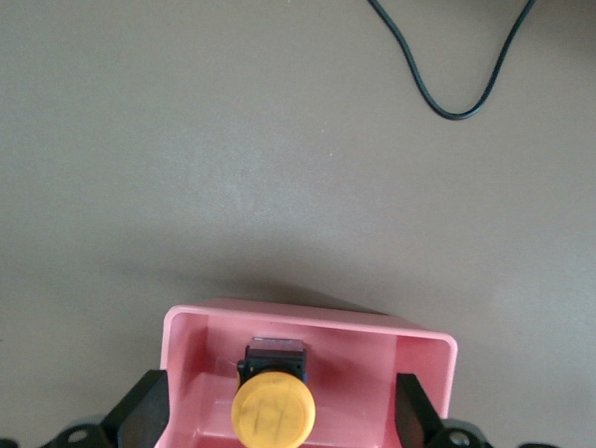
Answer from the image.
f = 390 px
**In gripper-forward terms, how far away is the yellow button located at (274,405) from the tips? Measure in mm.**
9

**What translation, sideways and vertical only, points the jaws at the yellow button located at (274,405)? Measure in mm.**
6 to the left, 16 down

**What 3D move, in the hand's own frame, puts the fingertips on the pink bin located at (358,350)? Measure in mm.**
44 to the right, 24 down, 91 forward

